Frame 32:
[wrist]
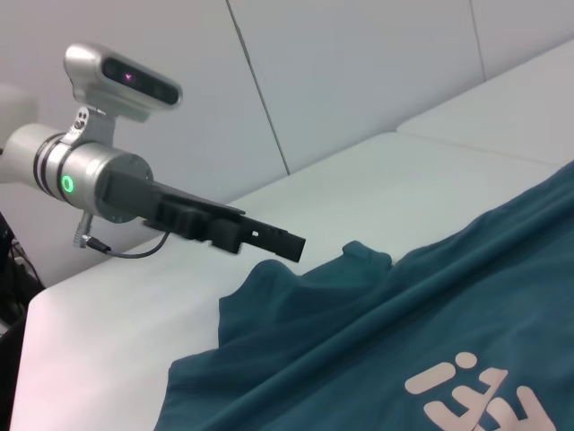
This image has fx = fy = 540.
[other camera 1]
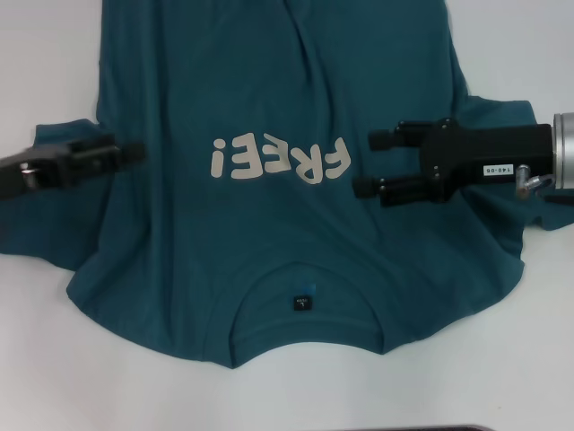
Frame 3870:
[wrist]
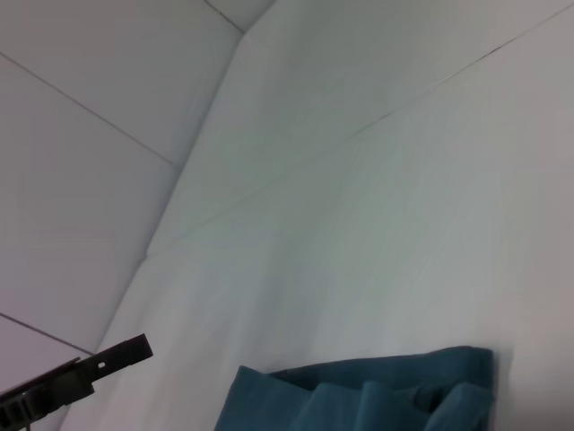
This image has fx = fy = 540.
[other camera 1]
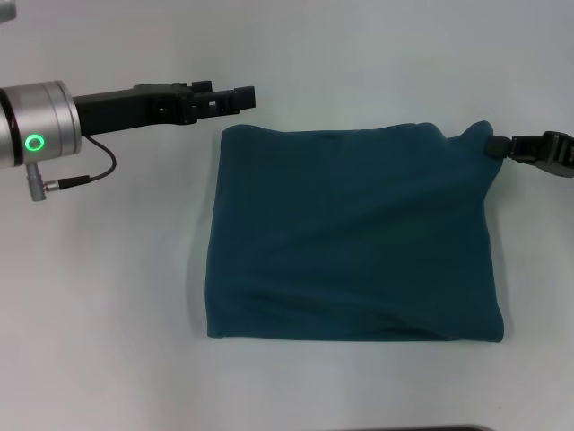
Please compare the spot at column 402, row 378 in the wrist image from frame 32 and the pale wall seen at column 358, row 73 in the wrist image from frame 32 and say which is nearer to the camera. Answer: spot at column 402, row 378 in the wrist image from frame 32
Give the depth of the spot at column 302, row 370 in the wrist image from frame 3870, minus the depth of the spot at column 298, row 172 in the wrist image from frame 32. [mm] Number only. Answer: -467
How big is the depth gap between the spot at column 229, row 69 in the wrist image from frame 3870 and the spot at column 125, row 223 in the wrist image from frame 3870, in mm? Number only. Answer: 192
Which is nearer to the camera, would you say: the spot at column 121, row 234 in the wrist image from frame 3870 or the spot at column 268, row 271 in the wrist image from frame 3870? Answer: spot at column 268, row 271 in the wrist image from frame 3870
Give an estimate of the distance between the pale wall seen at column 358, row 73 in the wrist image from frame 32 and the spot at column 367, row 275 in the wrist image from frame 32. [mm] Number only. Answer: 457
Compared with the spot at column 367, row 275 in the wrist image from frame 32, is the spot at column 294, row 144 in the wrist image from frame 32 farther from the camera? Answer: yes
